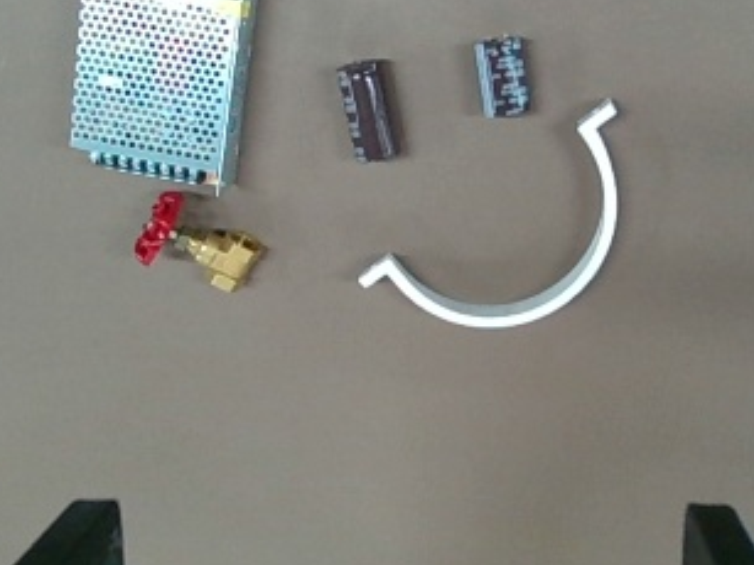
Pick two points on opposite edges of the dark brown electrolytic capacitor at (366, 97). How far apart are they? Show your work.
Actual size ~ 6.2 cm
Opposite edges: (361, 63), (376, 160)
Size in the image = sqrt((376 - 361)**2 + (160 - 63)**2) = 98 px
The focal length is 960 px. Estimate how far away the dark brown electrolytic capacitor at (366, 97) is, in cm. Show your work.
Depth = focal length * actual size / size in the image = 960 * 6.2 / 98 = 60.7 cm
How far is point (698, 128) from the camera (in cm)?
61.0
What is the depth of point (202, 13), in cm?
57.7
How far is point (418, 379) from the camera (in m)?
0.658
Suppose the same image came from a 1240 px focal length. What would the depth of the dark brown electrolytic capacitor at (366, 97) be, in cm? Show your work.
Depth = focal length * actual size / size in the image = 1240 * 6.2 / 98 = 78.4 cm
